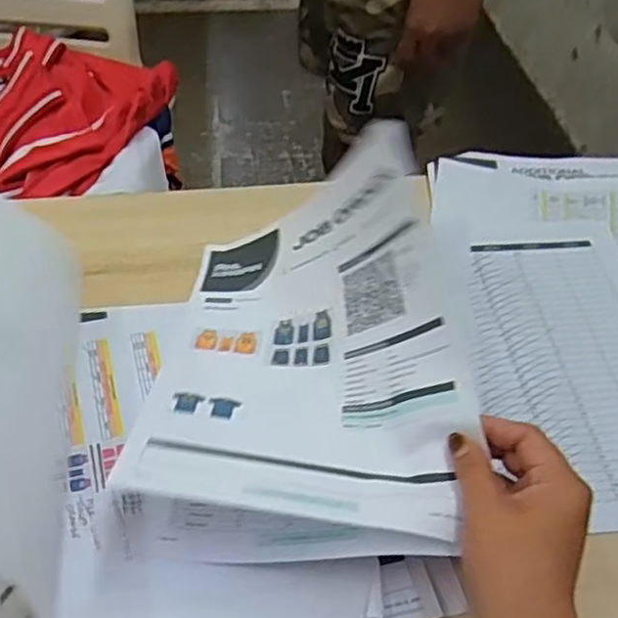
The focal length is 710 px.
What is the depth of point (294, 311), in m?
0.394
